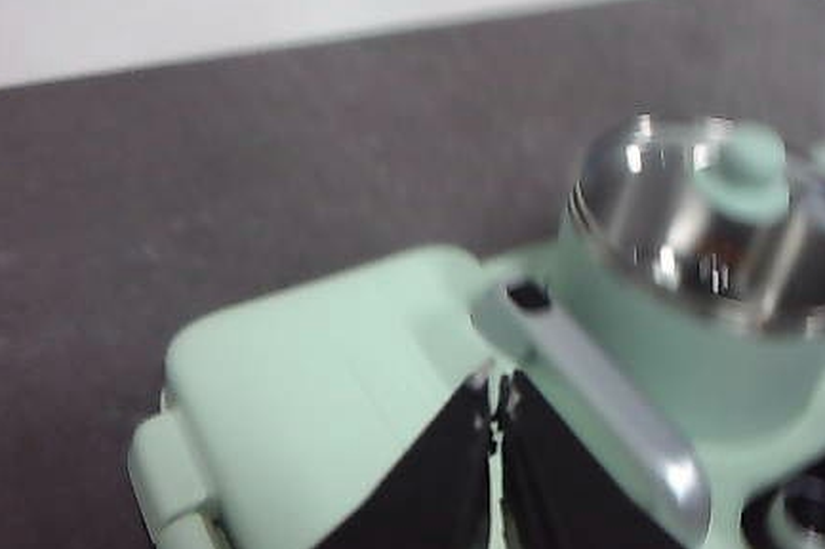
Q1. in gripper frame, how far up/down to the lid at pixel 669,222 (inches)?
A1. You'd move 4.5 inches down.

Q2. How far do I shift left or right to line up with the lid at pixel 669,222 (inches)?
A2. It's 3.8 inches right.

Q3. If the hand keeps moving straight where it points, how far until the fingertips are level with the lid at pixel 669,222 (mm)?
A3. 345 millimeters forward.

